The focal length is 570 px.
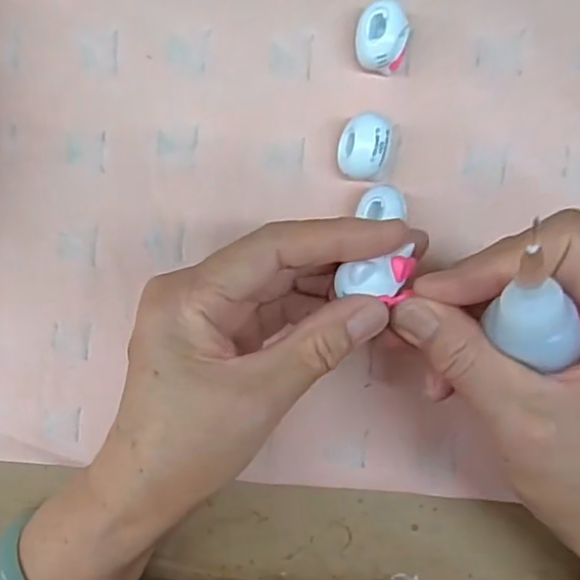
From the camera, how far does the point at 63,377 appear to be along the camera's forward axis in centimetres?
26.3

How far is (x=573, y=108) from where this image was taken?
1.004ft

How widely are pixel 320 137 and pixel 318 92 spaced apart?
0.75 inches

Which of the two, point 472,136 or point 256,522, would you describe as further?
point 472,136

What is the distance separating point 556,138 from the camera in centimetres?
30.4

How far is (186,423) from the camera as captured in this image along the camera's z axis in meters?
0.188

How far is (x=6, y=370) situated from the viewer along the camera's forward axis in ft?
0.853

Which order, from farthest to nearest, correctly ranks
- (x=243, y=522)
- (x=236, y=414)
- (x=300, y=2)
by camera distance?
(x=300, y=2), (x=243, y=522), (x=236, y=414)

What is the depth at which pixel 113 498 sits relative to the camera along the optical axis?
0.195 m

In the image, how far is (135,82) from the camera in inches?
11.26

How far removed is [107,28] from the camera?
0.286m

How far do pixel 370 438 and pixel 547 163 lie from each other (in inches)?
5.58

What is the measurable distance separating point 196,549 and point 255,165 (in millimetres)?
187

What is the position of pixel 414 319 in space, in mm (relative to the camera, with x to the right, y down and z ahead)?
(40, 13, 215)

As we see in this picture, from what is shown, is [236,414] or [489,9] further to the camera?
[489,9]

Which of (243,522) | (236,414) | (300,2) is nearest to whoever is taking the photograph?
(236,414)

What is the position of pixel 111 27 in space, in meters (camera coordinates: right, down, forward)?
(-0.086, -0.117, 0.287)

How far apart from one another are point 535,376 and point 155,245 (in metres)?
0.167

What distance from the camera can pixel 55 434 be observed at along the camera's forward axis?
0.258 m

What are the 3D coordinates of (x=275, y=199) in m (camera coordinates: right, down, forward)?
(-0.010, -0.038, 0.287)

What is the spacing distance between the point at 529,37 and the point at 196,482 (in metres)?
0.241
